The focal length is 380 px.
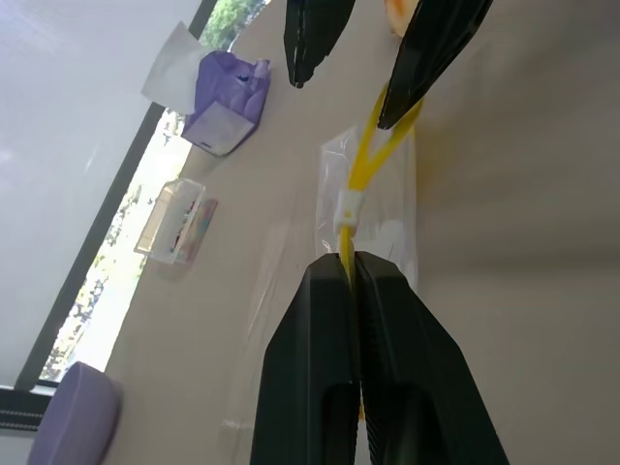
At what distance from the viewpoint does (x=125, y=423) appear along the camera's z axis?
36.5 centimetres

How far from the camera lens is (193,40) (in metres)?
0.416

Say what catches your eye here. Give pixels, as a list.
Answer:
- clear plastic bag (383, 207)

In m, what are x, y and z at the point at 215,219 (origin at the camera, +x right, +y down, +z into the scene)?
(-0.094, -0.016, 0.378)

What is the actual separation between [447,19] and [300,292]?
0.088m

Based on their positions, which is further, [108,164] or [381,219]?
[108,164]

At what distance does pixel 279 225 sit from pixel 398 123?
0.157 metres

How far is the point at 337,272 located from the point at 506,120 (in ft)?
0.433

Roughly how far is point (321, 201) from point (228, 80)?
23.4 centimetres

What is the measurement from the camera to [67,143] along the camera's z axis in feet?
2.392

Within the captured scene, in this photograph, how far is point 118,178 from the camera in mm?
801

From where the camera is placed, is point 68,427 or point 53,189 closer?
point 68,427

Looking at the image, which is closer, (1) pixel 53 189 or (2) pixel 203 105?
(2) pixel 203 105

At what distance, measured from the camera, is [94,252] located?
30.41 inches

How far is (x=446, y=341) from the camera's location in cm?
6.6

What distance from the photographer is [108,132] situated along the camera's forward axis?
0.779 meters

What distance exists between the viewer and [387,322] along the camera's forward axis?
0.220ft

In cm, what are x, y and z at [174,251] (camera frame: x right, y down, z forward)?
(-14.5, 1.7, 40.8)
